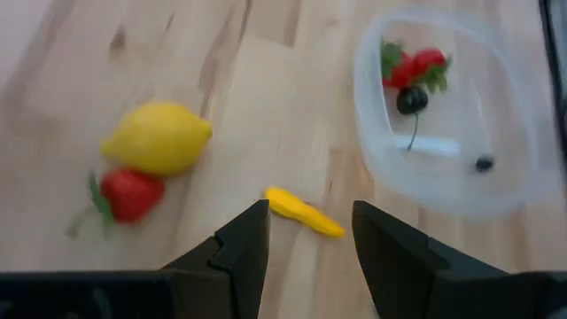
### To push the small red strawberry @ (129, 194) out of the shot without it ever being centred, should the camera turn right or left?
right

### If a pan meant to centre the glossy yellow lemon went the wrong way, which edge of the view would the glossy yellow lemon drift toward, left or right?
left

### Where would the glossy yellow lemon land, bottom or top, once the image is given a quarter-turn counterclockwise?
bottom

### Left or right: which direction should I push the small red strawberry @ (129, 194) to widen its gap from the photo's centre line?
left

